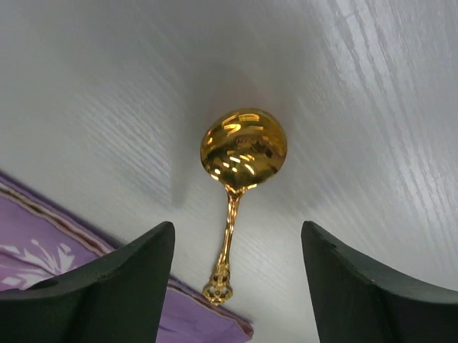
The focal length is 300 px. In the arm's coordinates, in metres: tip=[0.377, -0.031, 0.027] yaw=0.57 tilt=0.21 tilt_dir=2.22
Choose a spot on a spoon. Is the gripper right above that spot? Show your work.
Spoon: at (243, 148)
Where the gripper would land: (237, 217)
Offset right in the image: about 0.003 m
Offset up in the image: about 0.047 m
Image right, in the arm's axes = (cos(yaw), sin(yaw)) = (cos(0.57), sin(0.57)) = (0.842, 0.540)
Image up, in the arm's axes = (-sin(yaw), cos(yaw)) = (-0.540, 0.842)
Move = offset right * image right + offset up * image up = 0.003 * (0.842, 0.540) + 0.047 * (-0.540, 0.842) = (-0.023, 0.041) m
Target = tip + move = (0.377, -0.031) + (-0.023, 0.041) = (0.354, 0.010) m
Length of the move = sqrt((-0.023)^2 + 0.041^2) = 0.047 m
Lined up (within 0.02 m)? 0.047 >= 0.02, so no
